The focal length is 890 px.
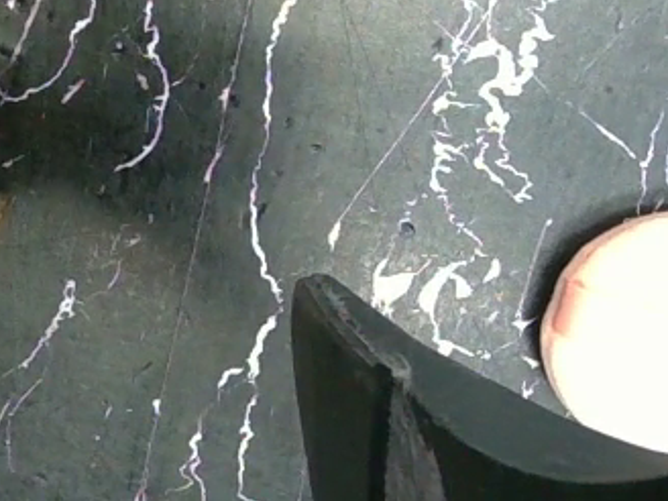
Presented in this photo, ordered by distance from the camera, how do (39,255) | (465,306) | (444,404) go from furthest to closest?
1. (465,306)
2. (39,255)
3. (444,404)

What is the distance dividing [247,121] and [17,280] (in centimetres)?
6.9

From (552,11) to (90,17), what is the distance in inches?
4.06

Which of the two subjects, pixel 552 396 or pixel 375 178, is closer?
pixel 375 178

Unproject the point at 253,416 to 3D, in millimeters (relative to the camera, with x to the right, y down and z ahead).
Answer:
(-21, 42, 230)

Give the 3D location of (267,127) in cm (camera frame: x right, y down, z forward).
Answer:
(-1.6, -2.9, 20.5)

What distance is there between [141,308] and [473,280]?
0.265 feet

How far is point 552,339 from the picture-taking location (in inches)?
8.78

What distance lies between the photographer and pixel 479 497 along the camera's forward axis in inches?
2.81

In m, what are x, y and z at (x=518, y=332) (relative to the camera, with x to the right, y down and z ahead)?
(0.044, 0.020, 0.231)

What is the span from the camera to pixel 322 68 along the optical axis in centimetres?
20.2

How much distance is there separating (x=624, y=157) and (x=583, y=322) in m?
0.039

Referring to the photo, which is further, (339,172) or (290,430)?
(290,430)

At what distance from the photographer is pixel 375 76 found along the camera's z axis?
0.670 ft

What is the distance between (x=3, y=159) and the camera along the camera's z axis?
19.7cm

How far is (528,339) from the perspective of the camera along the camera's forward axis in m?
0.232

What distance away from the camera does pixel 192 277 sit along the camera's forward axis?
0.214 m

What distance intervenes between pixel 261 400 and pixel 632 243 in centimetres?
9.5

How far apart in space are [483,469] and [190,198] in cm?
14.6

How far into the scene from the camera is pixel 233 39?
196 millimetres

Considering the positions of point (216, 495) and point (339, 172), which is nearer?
point (339, 172)

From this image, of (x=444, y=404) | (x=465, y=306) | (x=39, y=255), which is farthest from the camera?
(x=465, y=306)

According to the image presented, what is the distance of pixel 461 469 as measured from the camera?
0.076 m
